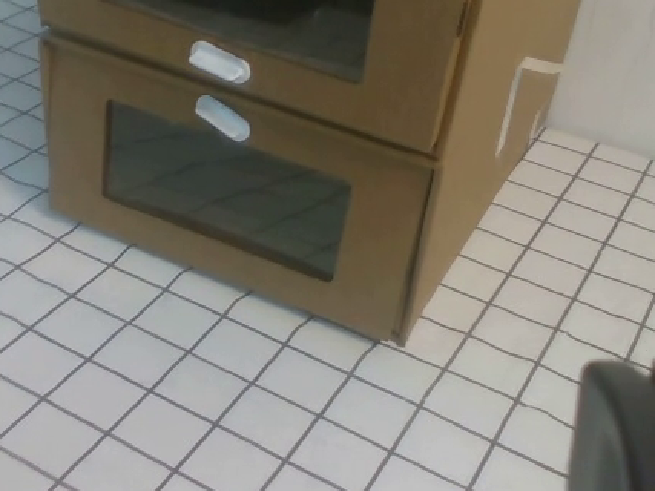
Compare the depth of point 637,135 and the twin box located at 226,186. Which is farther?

point 637,135

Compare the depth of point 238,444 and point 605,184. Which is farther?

point 605,184

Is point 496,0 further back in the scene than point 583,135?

nope

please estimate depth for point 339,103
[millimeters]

520

